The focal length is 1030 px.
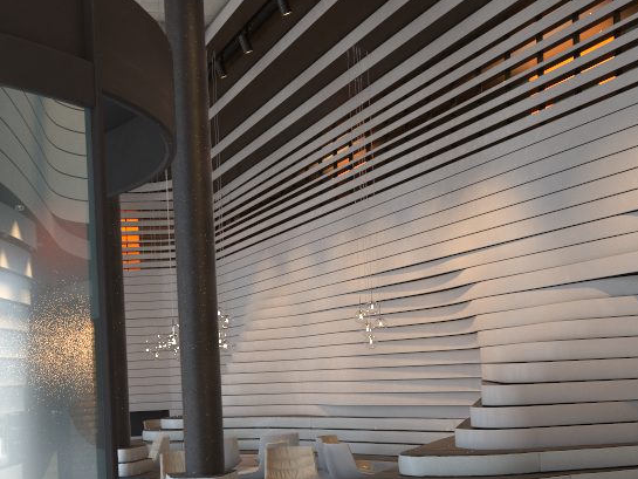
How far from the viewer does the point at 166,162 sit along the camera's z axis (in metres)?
3.85

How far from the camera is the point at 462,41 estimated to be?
12002mm

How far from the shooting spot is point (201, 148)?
971 centimetres

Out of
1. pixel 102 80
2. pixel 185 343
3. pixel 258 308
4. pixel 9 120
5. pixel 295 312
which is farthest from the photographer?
pixel 258 308

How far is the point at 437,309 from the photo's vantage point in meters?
13.0

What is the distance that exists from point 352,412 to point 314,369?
1196 mm

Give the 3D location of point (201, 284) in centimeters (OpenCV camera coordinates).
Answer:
(-108, 41, 952)

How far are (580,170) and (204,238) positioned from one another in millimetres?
3540

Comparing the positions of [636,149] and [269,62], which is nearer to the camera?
[636,149]

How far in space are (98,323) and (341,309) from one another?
12.5m

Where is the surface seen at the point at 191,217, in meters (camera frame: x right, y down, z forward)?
(-1.18, -0.20, 9.58)

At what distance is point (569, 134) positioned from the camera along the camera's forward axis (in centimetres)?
1004

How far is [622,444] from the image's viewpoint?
855 centimetres

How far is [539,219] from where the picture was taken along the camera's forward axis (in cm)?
1046

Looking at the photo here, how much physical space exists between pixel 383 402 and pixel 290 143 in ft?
16.3

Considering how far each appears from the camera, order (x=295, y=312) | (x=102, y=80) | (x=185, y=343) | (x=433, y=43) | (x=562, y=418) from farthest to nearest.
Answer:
1. (x=295, y=312)
2. (x=433, y=43)
3. (x=185, y=343)
4. (x=562, y=418)
5. (x=102, y=80)

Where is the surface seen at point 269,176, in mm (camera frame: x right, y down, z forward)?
(-873, -1096, 18338)

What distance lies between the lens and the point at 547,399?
8.78m

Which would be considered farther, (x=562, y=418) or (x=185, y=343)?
(x=185, y=343)

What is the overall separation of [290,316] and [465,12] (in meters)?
6.69

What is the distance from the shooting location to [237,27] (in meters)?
13.2

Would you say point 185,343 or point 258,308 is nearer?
point 185,343

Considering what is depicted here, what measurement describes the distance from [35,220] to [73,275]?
0.60 feet
